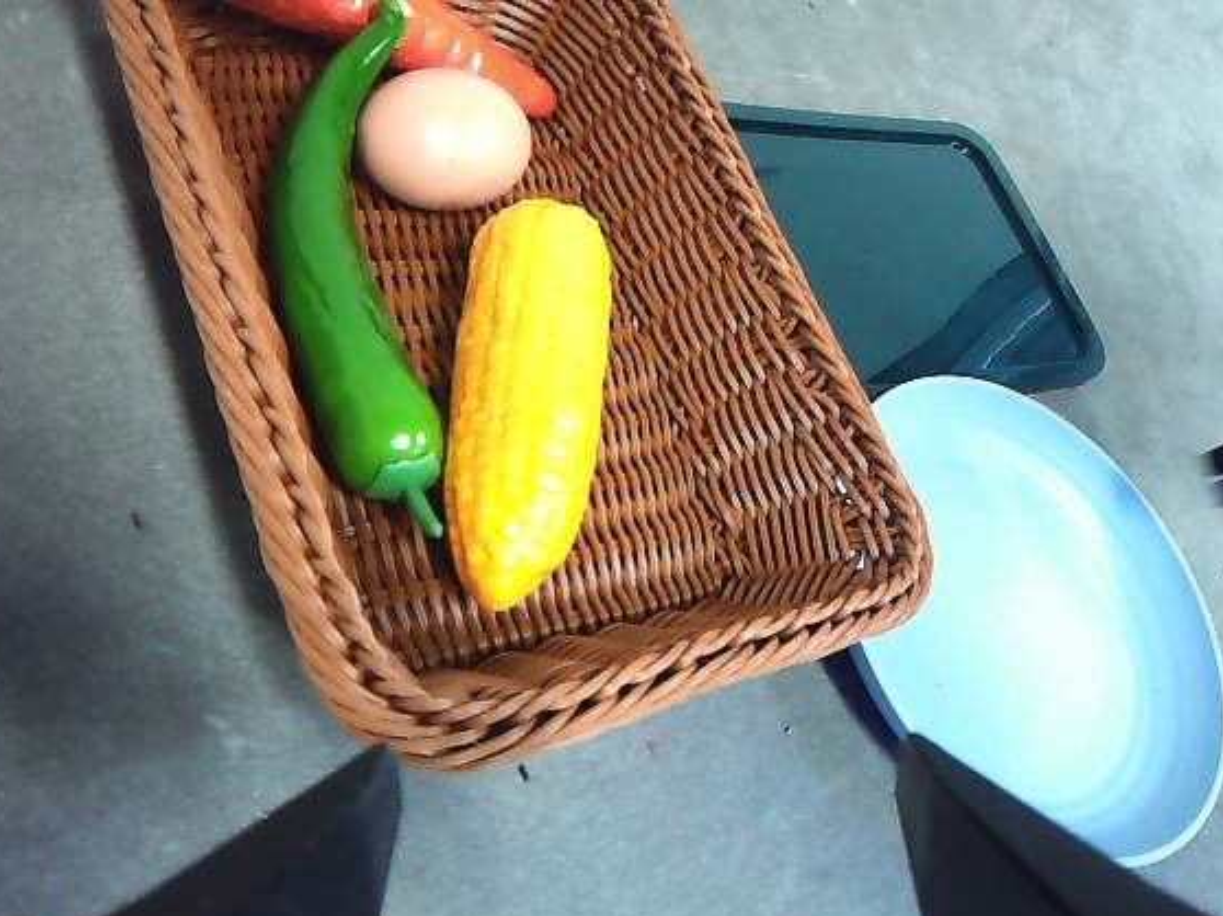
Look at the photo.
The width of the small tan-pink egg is 2 inches.
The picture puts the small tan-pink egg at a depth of 13 inches.
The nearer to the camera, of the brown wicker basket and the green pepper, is the green pepper.
